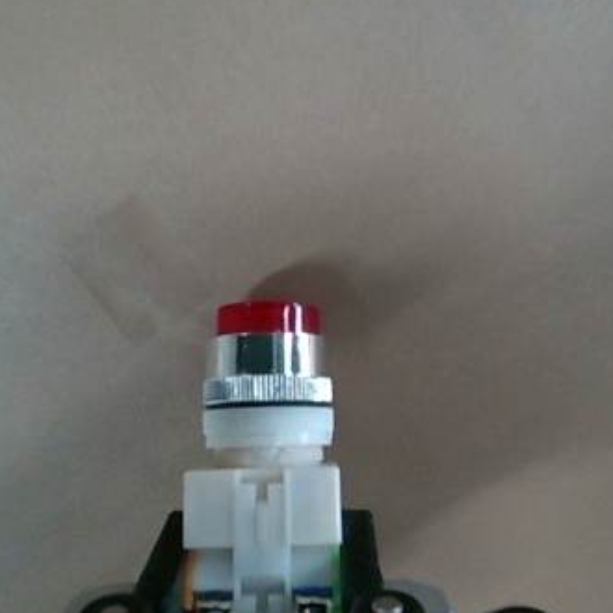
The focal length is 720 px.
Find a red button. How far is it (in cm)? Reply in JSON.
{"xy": [249, 318], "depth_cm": 14.7}
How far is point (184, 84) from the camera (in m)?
0.158
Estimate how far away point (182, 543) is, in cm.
14.2
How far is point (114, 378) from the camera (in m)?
0.174
